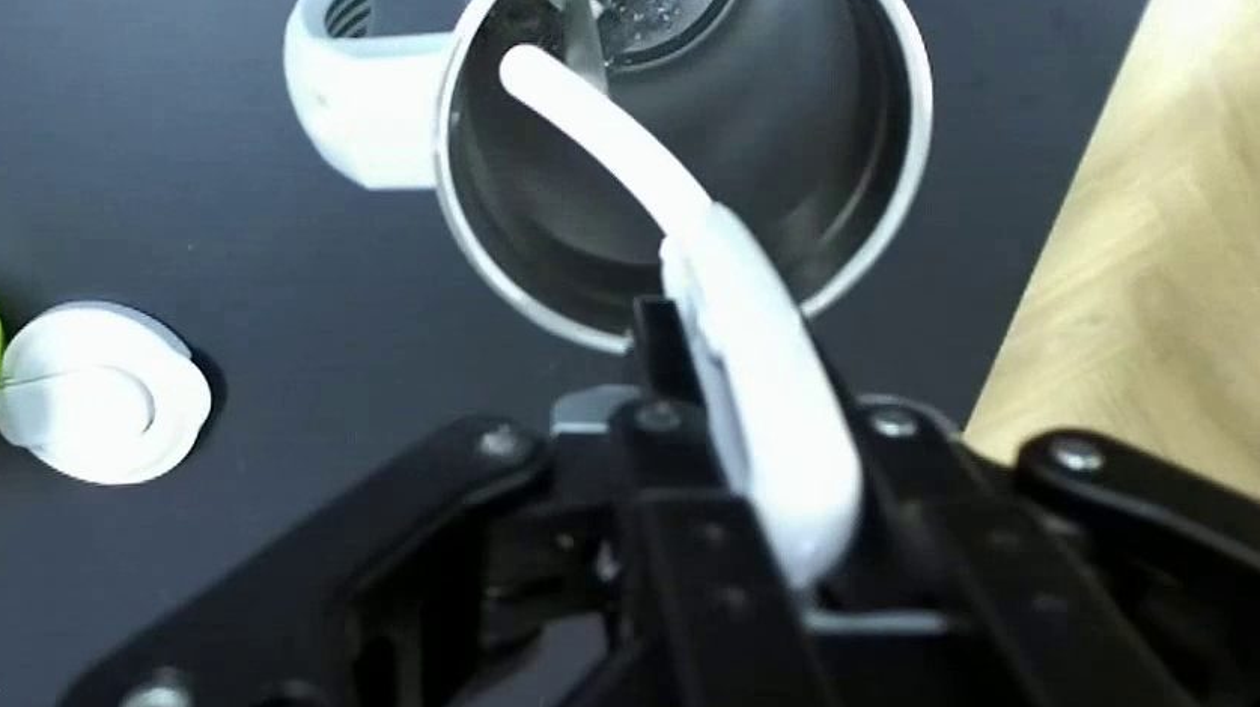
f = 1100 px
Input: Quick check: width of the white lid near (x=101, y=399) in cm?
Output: Roughly 8.6cm.
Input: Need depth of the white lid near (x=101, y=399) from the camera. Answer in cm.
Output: The camera is 46.7cm from the white lid near (x=101, y=399).
